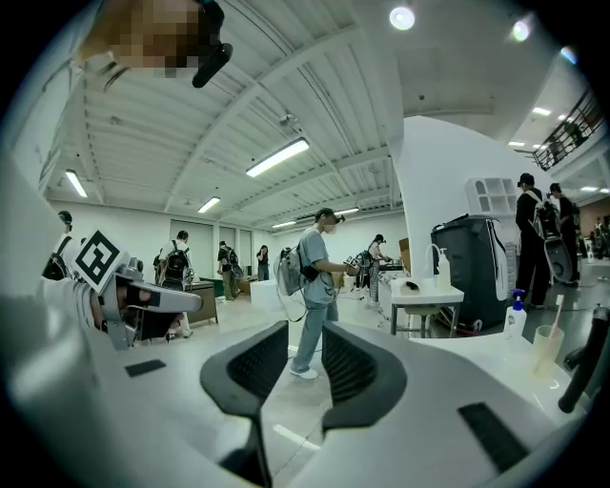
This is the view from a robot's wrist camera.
Prompt: From the camera's point of view, is the spot at pixel (336, 189) or the spot at pixel (355, 249) farther away?
Response: The spot at pixel (355, 249)

Prompt: From the camera's point of view, is the spot at pixel (278, 203) or the spot at pixel (272, 301) farther away?
Response: The spot at pixel (278, 203)

Prompt: From the camera's point of view, is the spot at pixel (315, 161) or the spot at pixel (220, 291) farther away?
Response: The spot at pixel (220, 291)

Prompt: Work out how far the spot at pixel (272, 301) is from the spot at pixel (355, 249).
Response: 9.1 feet

Prompt: What's the camera's distance to the spot at pixel (194, 292)?
Response: 6.6 feet

